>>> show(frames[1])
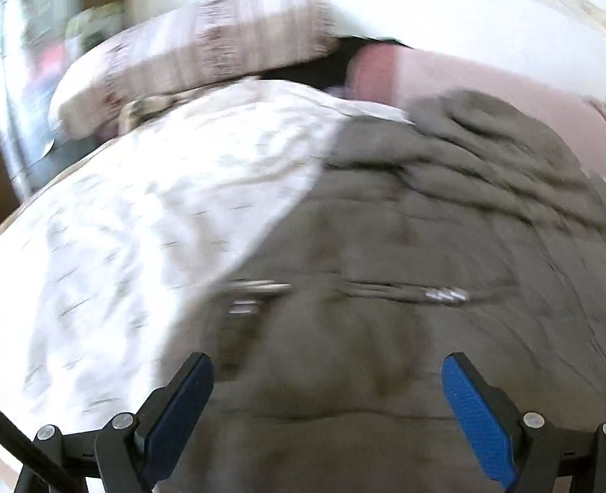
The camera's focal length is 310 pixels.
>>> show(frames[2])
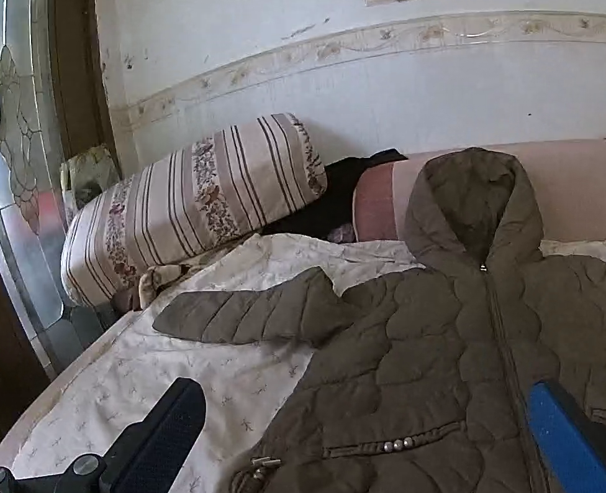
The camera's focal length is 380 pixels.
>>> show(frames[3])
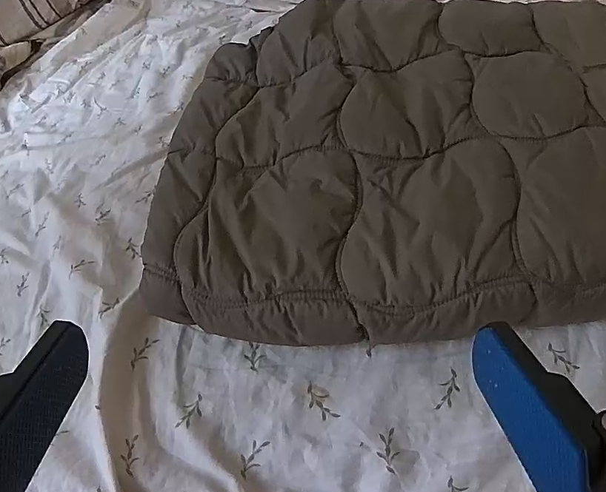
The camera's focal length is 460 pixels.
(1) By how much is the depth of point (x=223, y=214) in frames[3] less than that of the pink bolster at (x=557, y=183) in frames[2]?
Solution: 42.7 centimetres
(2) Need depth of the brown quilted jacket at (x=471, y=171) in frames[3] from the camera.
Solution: roughly 25.6 centimetres
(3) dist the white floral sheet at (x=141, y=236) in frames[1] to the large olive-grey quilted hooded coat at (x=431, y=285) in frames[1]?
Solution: roughly 26.9 centimetres
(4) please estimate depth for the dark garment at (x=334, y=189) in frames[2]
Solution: roughly 96.4 centimetres
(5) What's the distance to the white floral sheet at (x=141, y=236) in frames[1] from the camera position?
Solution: roughly 28.1 centimetres
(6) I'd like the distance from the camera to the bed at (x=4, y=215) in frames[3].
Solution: roughly 41.9 centimetres
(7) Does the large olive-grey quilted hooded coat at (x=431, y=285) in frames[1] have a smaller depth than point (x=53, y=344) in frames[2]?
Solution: yes
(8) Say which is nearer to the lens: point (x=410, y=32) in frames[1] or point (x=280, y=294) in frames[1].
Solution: point (x=280, y=294) in frames[1]
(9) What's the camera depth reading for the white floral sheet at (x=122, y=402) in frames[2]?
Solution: roughly 49.1 centimetres
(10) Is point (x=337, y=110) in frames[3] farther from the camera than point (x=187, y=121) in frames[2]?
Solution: no
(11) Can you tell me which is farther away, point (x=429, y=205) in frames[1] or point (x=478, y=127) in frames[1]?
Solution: point (x=478, y=127) in frames[1]
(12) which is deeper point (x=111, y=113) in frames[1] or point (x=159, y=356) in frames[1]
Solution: point (x=111, y=113) in frames[1]
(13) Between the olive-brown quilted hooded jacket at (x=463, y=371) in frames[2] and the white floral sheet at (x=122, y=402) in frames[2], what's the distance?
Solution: roughly 47.4 centimetres
